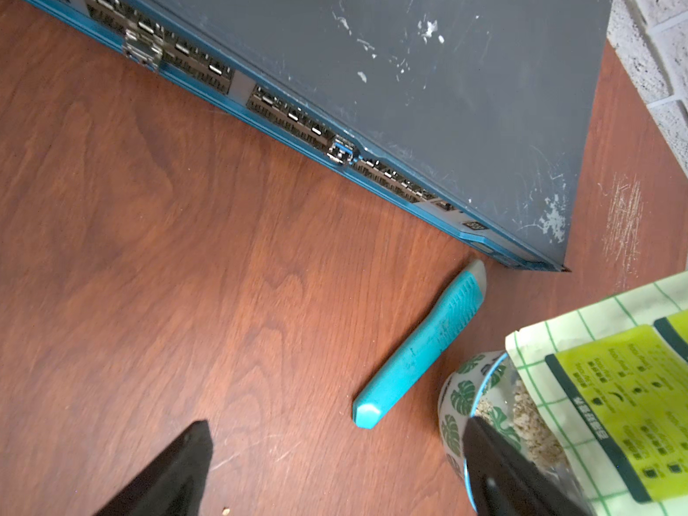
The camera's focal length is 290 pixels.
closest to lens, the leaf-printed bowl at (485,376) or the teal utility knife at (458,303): leaf-printed bowl
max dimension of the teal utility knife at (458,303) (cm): 15
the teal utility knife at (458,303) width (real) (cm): 3
